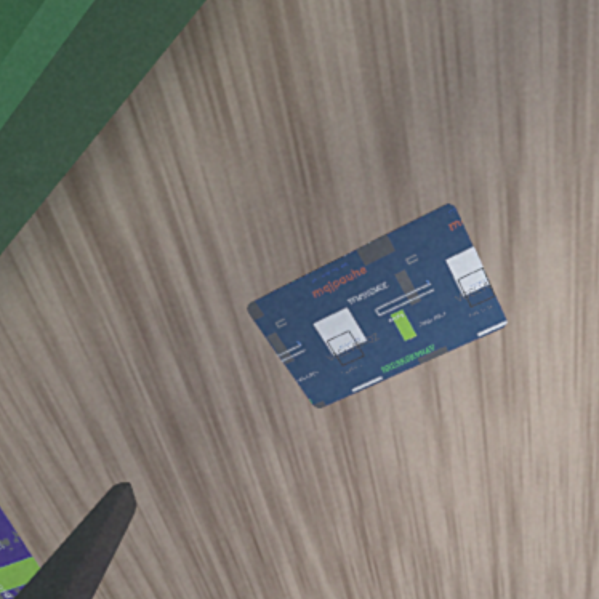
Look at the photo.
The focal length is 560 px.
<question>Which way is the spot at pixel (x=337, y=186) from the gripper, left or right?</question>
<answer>Should be left.</answer>
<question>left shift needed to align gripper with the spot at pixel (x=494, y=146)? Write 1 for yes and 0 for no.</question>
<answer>0</answer>
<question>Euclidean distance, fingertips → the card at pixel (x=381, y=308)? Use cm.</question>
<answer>10.0 centimetres in a straight line.</answer>
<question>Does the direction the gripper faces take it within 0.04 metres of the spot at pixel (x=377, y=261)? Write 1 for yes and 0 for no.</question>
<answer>1</answer>
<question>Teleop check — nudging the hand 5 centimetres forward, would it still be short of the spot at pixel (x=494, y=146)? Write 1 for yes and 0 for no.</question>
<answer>1</answer>
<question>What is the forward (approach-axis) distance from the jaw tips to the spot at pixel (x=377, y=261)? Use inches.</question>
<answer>Approximately 3.9 inches.</answer>
